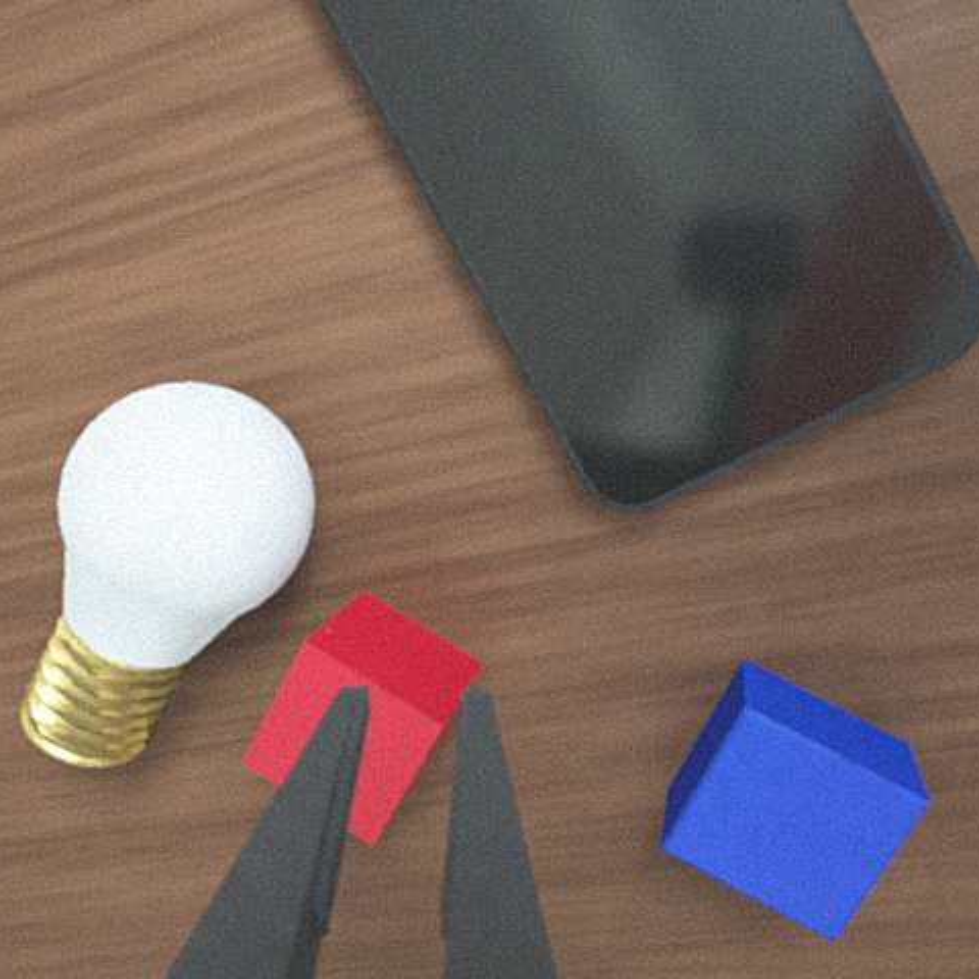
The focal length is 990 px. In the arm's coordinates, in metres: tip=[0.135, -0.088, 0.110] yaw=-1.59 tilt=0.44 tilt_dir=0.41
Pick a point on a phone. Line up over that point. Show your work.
Phone: pixel (676, 217)
Where the gripper would land: (544, 524)
Gap right in the picture ≈ 0.023 m
Gap up in the picture ≈ 0.057 m
Picture right, in the arm's axes = (cos(yaw), sin(yaw)) = (cos(-1.59), sin(-1.59)) = (-0.019, -1.000)
Picture up, in the arm's axes = (-sin(yaw), cos(yaw)) = (1.000, -0.019)
Move = gap right * picture right + gap up * picture up = 0.023 * (-0.019, -1.000) + 0.057 * (1.000, -0.019) = (0.057, -0.024) m
Target = tip + move = (0.135, -0.088) + (0.057, -0.024) = (0.192, -0.112) m
Distance to move = sqrt(0.057^2 + (-0.024)^2) = 0.062 m
Lined up already (within 0.02 m)? 0.062 >= 0.02, so no
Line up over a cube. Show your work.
Cube: pixel (400, 698)
Where the gripper would land: (544, 524)
Gap right in the picture ≈ -0.019 m
Gap up in the picture ≈ -0.026 m
Picture right, in the arm's axes = (cos(yaw), sin(yaw)) = (cos(-1.59), sin(-1.59)) = (-0.019, -1.000)
Picture up, in the arm's axes = (-sin(yaw), cos(yaw)) = (1.000, -0.019)
Move = gap right * picture right + gap up * picture up = -0.019 * (-0.019, -1.000) + (-0.026) * (1.000, -0.019) = (-0.026, 0.019) m
Target = tip + move = (0.135, -0.088) + (-0.026, 0.019) = (0.109, -0.069) m
Distance to move = sqrt((-0.026)^2 + 0.019^2) = 0.032 m
Lined up already (within 0.02 m)? 0.032 >= 0.02, so no
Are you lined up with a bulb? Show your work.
Bulb: pixel (162, 557)
Where the gripper would land: (544, 524)
Gap right in the picture ≈ -0.056 m
Gap up in the picture ≈ 0.000 m
Picture right, in the arm's axes = (cos(yaw), sin(yaw)) = (cos(-1.59), sin(-1.59)) = (-0.019, -1.000)
Picture up, in the arm's axes = (-sin(yaw), cos(yaw)) = (1.000, -0.019)
Move = gap right * picture right + gap up * picture up = -0.056 * (-0.019, -1.000) + 0.000 * (1.000, -0.019) = (0.001, 0.056) m
Target = tip + move = (0.135, -0.088) + (0.001, 0.056) = (0.136, -0.032) m
Distance to move = sqrt(0.001^2 + 0.056^2) = 0.056 m
Lined up (within 0.02 m)? 0.056 >= 0.02, so no
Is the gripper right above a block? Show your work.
Block: pixel (792, 800)
Where the gripper would land: (544, 524)
Gap right in the picture ≈ 0.050 m
Gap up in the picture ≈ -0.040 m
Picture right, in the arm's axes = (cos(yaw), sin(yaw)) = (cos(-1.59), sin(-1.59)) = (-0.019, -1.000)
Picture up, in the arm's axes = (-sin(yaw), cos(yaw)) = (1.000, -0.019)
Move = gap right * picture right + gap up * picture up = 0.050 * (-0.019, -1.000) + (-0.040) * (1.000, -0.019) = (-0.041, -0.049) m
Target = tip + move = (0.135, -0.088) + (-0.041, -0.049) = (0.094, -0.137) m
Distance to move = sqrt((-0.041)^2 + (-0.049)^2) = 0.064 m
Lined up (within 0.02 m)? 0.064 >= 0.02, so no
